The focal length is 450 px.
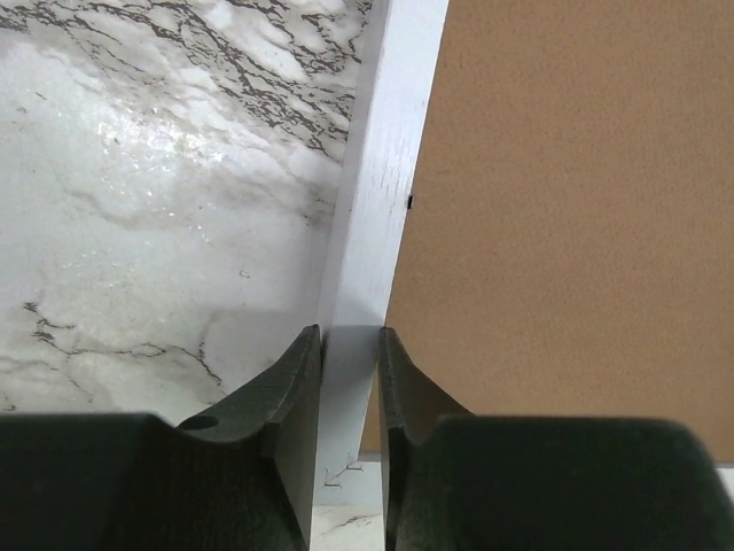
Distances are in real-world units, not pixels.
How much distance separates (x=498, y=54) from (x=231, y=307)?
124 mm

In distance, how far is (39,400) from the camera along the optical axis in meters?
0.147

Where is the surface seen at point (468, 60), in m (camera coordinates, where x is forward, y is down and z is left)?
(0.145, -0.072, -0.032)

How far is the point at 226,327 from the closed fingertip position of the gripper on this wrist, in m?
0.045

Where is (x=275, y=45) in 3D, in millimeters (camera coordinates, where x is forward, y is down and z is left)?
(145, -77, 31)

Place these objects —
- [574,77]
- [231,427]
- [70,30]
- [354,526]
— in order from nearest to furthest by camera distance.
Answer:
[231,427] < [70,30] < [574,77] < [354,526]

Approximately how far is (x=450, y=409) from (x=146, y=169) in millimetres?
120

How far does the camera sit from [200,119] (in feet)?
0.471

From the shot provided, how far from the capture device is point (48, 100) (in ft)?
0.433

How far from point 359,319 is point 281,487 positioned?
0.231 ft

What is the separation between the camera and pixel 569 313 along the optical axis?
0.174 meters

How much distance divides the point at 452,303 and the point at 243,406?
0.095m

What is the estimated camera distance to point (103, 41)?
133 millimetres

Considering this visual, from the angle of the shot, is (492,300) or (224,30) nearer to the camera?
(224,30)

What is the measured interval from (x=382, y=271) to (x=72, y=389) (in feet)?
0.364

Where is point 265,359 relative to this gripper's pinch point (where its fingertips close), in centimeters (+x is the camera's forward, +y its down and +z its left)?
(1.5, 1.0, 3.2)

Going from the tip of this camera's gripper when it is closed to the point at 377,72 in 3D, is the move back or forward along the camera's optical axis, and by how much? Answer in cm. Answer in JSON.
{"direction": "back", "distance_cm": 1.9}

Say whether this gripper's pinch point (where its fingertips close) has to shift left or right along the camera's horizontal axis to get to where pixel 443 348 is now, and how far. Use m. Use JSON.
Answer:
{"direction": "right", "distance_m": 0.033}

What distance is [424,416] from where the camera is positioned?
78mm

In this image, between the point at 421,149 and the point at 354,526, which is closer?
the point at 421,149

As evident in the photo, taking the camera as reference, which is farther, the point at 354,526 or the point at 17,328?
the point at 354,526

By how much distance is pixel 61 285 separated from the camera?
0.142 meters

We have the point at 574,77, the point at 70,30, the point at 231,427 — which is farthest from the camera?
the point at 574,77

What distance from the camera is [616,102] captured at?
161mm

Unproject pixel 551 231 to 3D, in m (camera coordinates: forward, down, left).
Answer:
(0.165, -0.018, -0.066)

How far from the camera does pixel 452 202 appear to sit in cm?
15.3

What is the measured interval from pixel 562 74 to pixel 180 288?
0.492 ft
